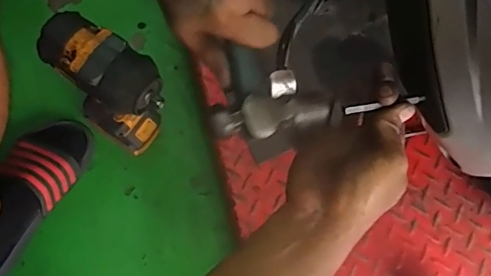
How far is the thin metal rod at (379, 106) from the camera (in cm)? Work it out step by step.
Endpoints: (343, 111), (426, 97)
Actual size ≈ 6.8 cm
Apparent size = √((426 − 343)² + (111 − 97)²) = 84 px
Focal length ≈ 470 px
Distance from the camera = focal length × actual size ÷ apparent size = 470 × 6.8 ÷ 84 = 38.0 cm
